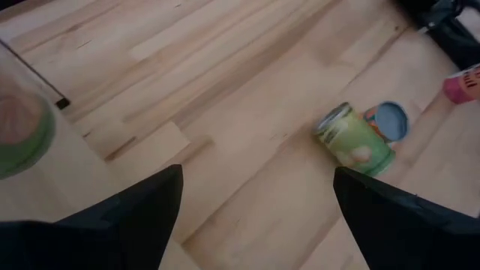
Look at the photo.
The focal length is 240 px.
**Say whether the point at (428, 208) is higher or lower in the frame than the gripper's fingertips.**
Lower

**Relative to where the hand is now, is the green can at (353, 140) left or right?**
Right

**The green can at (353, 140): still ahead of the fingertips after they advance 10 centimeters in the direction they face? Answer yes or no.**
Yes

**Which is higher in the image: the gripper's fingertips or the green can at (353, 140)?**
The green can at (353, 140)

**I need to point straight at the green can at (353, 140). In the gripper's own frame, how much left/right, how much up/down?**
14.3 centimeters right, 6.3 centimeters down

